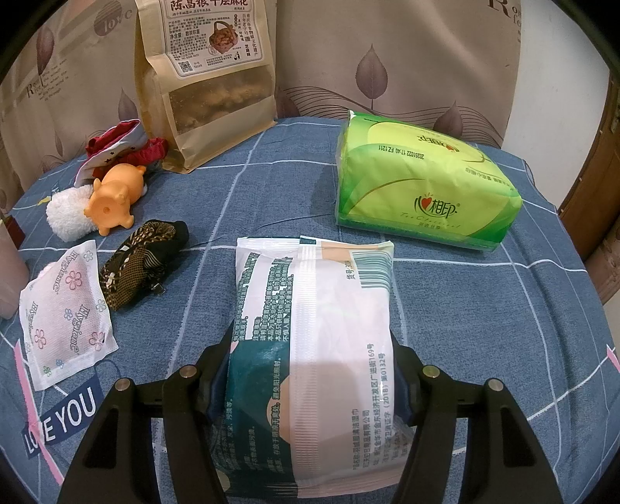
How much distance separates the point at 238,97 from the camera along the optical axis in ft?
0.745

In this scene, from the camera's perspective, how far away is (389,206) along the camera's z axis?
0.469ft

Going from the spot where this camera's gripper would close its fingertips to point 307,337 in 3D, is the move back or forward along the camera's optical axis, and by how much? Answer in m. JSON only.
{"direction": "back", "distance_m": 0.045}

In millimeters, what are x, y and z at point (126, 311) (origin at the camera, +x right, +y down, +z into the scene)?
(-120, 32, 120)

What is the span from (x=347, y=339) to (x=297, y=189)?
5.84 inches

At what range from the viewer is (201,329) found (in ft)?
0.384

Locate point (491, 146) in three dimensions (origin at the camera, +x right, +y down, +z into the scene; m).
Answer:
(0.349, -0.224, 0.314)

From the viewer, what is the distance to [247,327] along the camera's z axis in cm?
9.0

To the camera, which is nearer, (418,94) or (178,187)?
(178,187)

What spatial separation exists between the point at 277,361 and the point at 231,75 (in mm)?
289

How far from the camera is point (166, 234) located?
5.26 inches

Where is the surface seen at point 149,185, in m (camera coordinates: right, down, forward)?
(-0.176, -0.086, 0.211)

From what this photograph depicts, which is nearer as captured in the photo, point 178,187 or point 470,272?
point 470,272

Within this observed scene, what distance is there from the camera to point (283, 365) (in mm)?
80

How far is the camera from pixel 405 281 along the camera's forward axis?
143mm

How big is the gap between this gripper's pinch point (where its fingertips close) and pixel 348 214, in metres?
0.078

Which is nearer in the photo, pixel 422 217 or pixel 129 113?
pixel 422 217

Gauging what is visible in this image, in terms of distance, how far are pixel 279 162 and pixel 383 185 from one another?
13.2cm

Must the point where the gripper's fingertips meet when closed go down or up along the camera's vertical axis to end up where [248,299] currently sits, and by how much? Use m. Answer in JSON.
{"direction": "up", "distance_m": 0.021}

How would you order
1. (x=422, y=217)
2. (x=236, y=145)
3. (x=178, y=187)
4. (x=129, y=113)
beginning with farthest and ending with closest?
(x=129, y=113), (x=236, y=145), (x=178, y=187), (x=422, y=217)

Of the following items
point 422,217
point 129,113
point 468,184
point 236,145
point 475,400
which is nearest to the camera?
point 475,400

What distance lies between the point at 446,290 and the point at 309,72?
13.72 inches

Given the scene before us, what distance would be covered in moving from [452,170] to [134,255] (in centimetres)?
20.4

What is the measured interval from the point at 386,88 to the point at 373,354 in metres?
0.386

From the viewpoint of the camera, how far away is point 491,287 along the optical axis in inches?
5.50

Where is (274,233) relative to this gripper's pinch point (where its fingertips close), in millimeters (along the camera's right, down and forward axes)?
(-25, -57, 35)

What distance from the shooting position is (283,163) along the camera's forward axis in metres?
0.227
